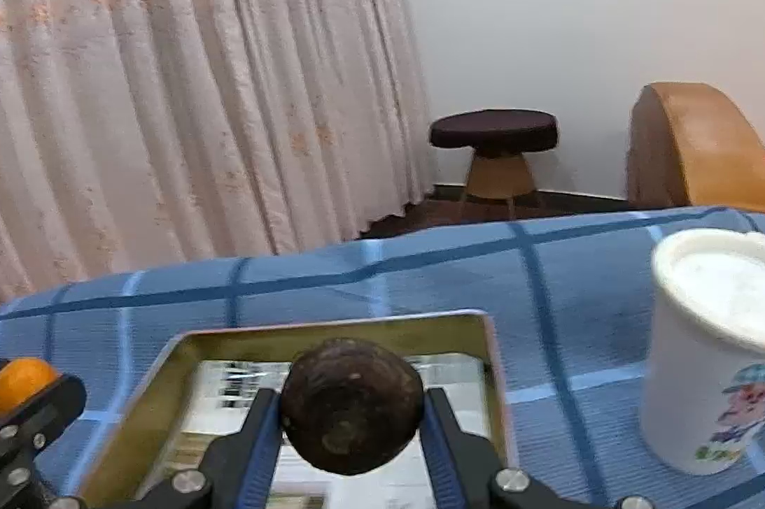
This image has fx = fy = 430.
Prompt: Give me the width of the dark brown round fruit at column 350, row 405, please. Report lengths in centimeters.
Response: 3.8cm

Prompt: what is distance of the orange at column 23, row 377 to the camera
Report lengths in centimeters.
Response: 13.1cm

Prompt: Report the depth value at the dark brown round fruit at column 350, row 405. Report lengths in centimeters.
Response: 10.9cm

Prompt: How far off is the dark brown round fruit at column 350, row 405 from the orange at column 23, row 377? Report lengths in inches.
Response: 5.1in

